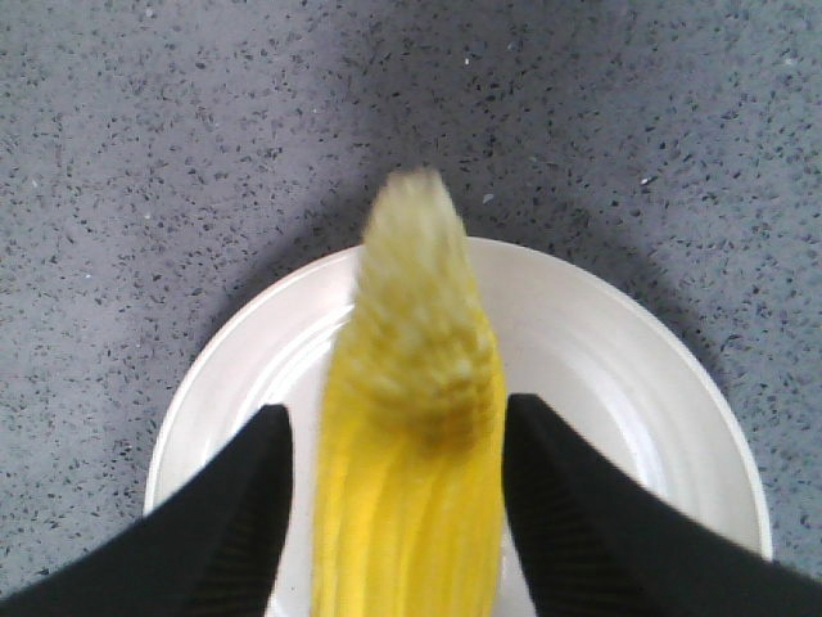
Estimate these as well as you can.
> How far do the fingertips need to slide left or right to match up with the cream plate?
0.058 meters to the right
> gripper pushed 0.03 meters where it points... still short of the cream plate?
yep
